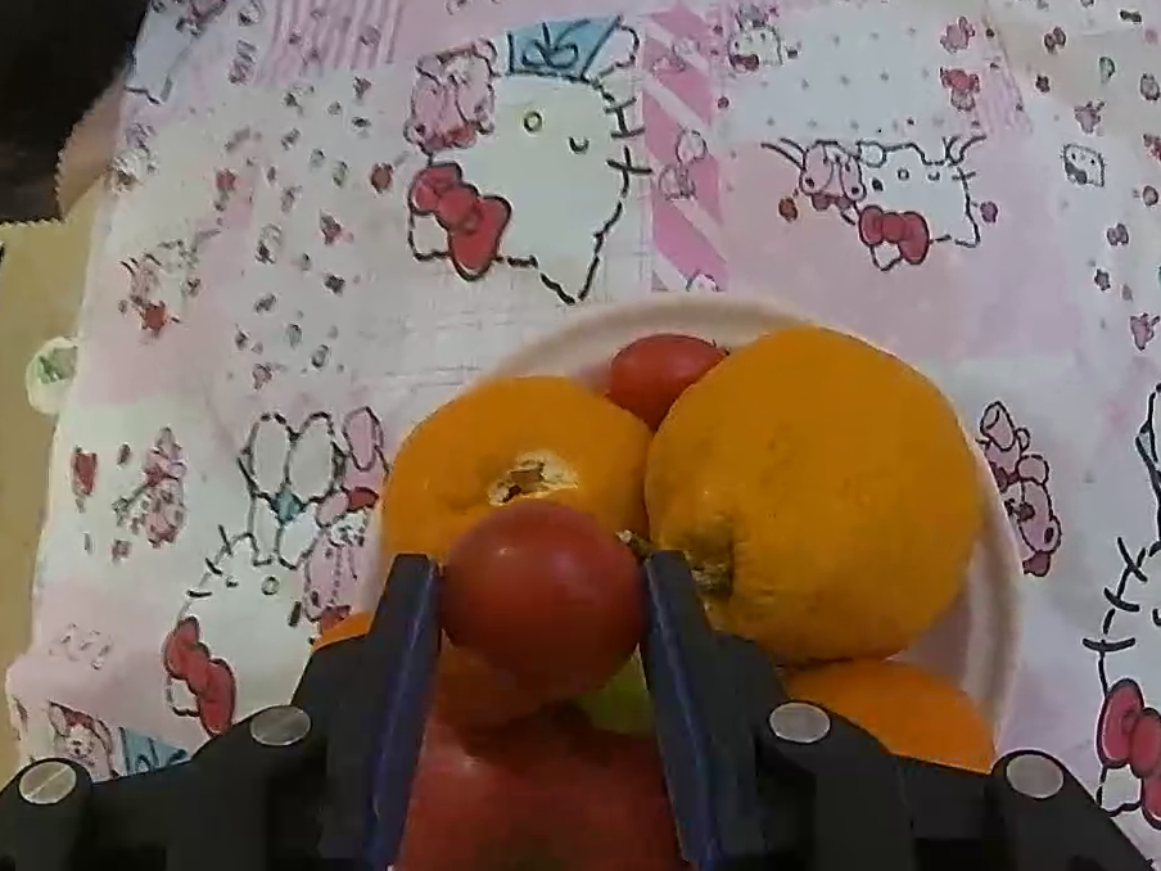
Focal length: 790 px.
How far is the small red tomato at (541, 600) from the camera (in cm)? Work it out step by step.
Real size: about 2.8 cm
Edge pixels: (495, 669), (596, 521)
Apparent size = sqrt((596 - 495)^2 + (669 - 521)^2) = 179 px
Depth = focal length * real size / apparent size = 790 * 2.8 / 179 = 12.4 cm
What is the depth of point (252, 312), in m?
0.33
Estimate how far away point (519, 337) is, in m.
0.28
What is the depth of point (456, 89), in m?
0.34
